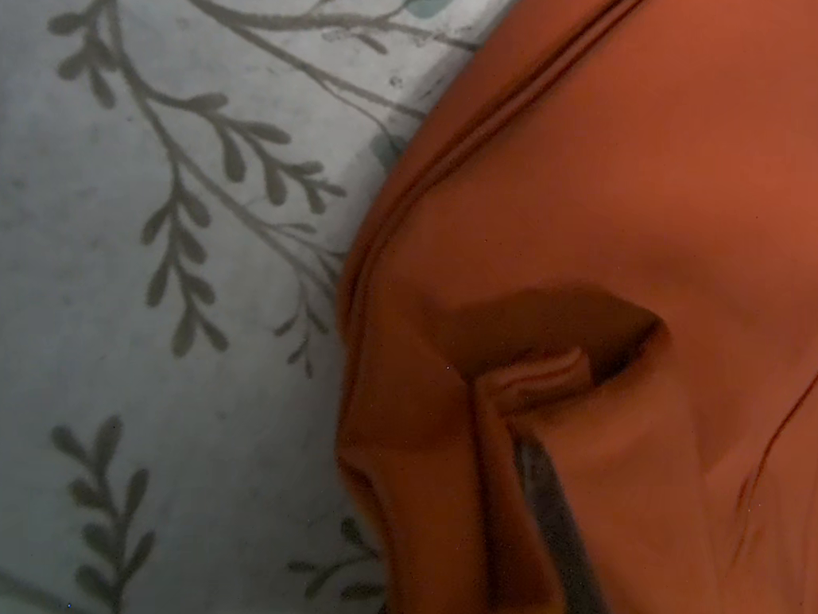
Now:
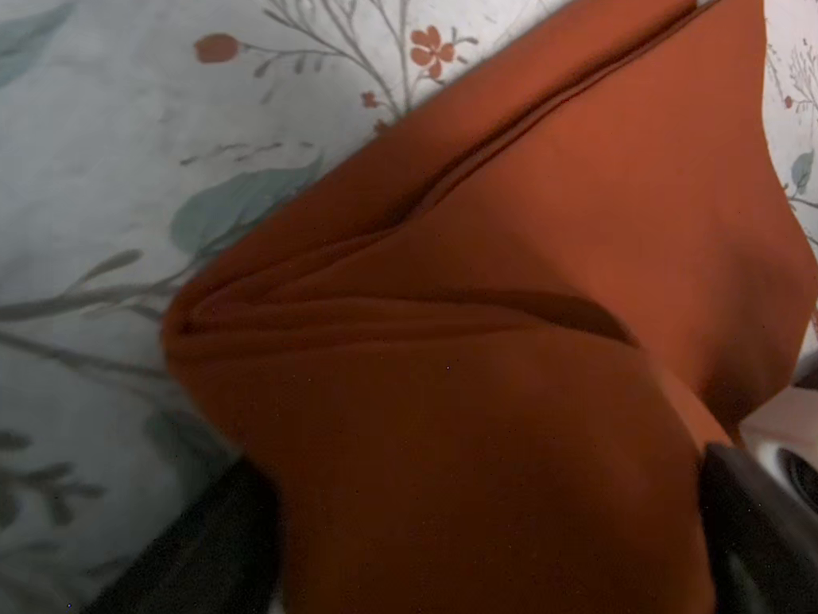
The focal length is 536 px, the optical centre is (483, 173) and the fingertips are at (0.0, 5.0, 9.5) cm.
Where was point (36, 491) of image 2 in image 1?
[297, 181]
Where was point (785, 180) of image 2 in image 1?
out of view
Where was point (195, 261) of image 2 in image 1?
[407, 2]
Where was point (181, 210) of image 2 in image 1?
out of view
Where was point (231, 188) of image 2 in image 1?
out of view
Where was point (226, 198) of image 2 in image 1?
out of view
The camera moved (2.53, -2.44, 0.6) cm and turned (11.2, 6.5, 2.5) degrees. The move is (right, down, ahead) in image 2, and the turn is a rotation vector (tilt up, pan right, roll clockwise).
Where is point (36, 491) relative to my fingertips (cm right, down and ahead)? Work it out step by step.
In image 1: (297, 181)
Lens distortion: small, but non-square pixels can throw off triangulation
Estimated depth ≈ 8.0 cm
Right of the camera ≈ -6.7 cm
Down from the camera ≈ 4.5 cm
Offset = (right, down, depth) − fingertips = (-6.7, 4.5, 8.0) − (0.0, 5.0, 9.5) = (-6.7, -0.5, -1.5) cm
Would closing now pinch that exact spot? no
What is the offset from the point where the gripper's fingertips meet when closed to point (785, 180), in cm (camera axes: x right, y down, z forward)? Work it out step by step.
In image 1: out of view, so can't triangulate
Estimated depth ≈ 24.5 cm
Right of the camera = (x − centre x) × depth ÷ focal length = (785 − 483) × 24.5 ÷ 536 = 13.8 cm
Down from the camera = (y − centre y) × depth ÷ focal length = (180 − 173) × 24.5 ÷ 536 = 0.3 cm
Offset = (right, down, depth) − fingertips = (13.8, 0.3, 24.5) − (0.0, 5.0, 9.5) = (13.8, -4.7, 15.0) cm
Would closing now pinch that exact spot? no
